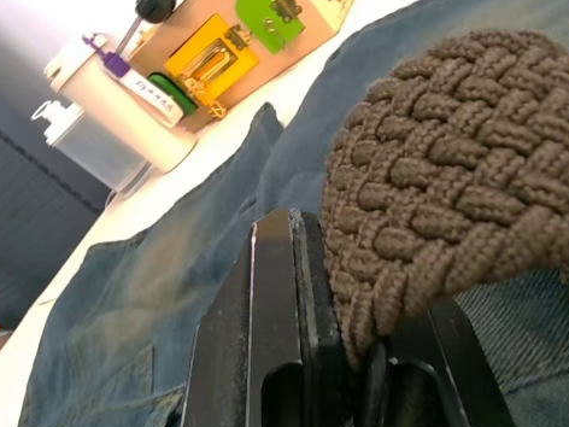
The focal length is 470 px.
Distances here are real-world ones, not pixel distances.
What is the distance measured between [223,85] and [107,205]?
314mm

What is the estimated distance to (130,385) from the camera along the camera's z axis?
10.94 inches

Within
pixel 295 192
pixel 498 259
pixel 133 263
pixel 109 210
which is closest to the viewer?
pixel 498 259

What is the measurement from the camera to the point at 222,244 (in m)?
0.302

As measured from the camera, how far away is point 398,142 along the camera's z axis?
0.064 meters

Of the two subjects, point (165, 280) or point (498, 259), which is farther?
point (165, 280)

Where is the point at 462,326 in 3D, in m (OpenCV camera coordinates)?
(0.025, 0.016, 0.067)

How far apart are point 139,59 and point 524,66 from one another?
0.588 metres

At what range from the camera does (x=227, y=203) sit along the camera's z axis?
14.80 inches

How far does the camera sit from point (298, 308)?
6.4 centimetres

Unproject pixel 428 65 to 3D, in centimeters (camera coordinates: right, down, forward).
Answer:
(2.0, -2.1, 6.5)

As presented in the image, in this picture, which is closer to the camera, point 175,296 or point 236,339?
point 236,339

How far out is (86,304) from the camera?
0.410 m

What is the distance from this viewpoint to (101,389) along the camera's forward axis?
0.300 meters

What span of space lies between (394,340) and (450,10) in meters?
0.299

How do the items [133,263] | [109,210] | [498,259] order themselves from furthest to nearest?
[109,210] → [133,263] → [498,259]

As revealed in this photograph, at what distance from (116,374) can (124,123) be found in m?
0.371

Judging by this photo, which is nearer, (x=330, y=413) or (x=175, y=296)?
(x=330, y=413)

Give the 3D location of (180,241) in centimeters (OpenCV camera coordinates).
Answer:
(-8.4, 2.3, 38.5)

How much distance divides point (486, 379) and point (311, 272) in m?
0.027

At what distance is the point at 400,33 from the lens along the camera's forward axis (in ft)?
1.092

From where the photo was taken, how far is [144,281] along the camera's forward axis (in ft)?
1.234
